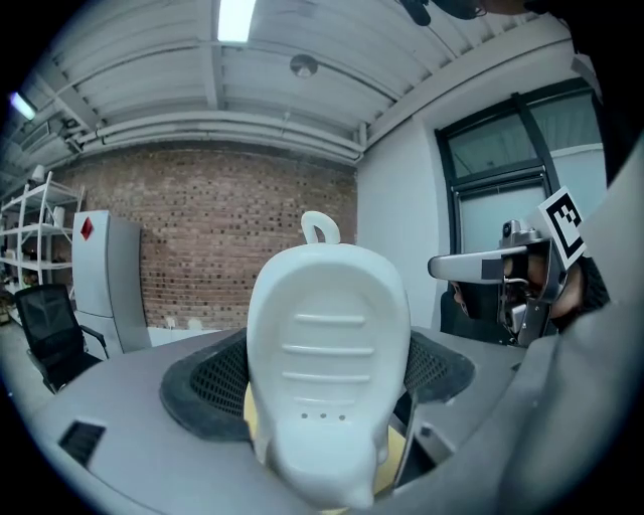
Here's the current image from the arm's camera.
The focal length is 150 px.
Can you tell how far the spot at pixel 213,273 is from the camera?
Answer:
~1.32 meters
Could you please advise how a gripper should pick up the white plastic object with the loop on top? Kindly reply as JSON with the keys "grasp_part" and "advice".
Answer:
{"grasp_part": "loop at the top", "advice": "Close gently on the loop, lift slowly and keep the object from swinging into things nearby."}
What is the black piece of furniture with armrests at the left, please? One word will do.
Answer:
Chair
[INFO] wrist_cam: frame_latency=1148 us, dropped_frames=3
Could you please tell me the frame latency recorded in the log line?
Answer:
1148 us
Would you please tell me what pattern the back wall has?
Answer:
Exposed brickwork
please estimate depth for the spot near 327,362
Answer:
~0.06 meters
